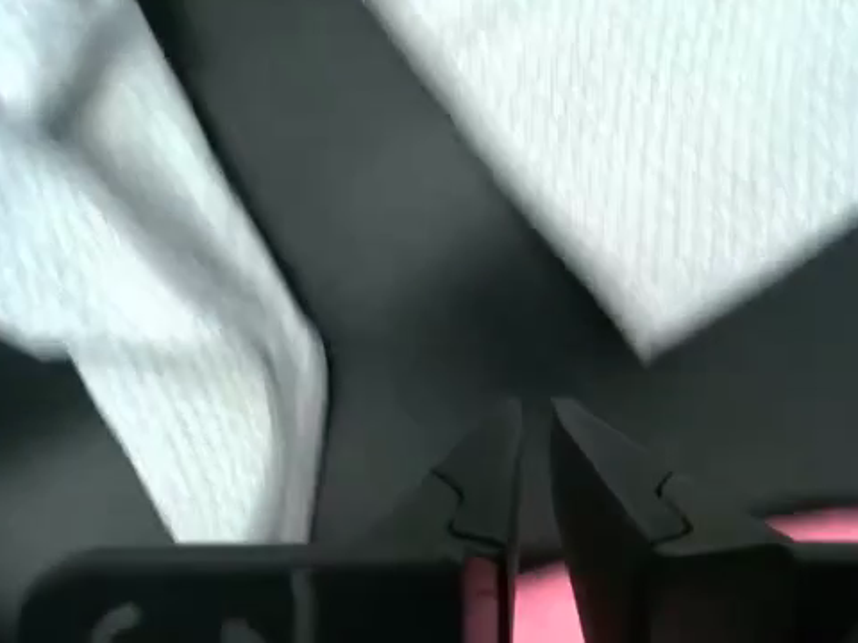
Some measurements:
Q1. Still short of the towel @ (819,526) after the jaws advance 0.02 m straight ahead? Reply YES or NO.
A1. YES.

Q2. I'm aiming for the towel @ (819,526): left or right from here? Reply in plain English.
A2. To center on the towel @ (819,526), the arm must translate right.

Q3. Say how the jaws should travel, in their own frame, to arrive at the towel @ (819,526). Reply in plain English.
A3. Using the gripper's own axes, the move from the fingertips to the towel @ (819,526) is 0.091 m right, 0.060 m down and 0.046 m forward.

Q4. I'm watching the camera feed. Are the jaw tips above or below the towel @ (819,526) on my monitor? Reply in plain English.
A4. In the picture, the jaw tips are above the towel @ (819,526).

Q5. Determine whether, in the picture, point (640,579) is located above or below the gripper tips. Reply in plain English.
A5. Point (640,579) appears below the gripper tips in the picture.

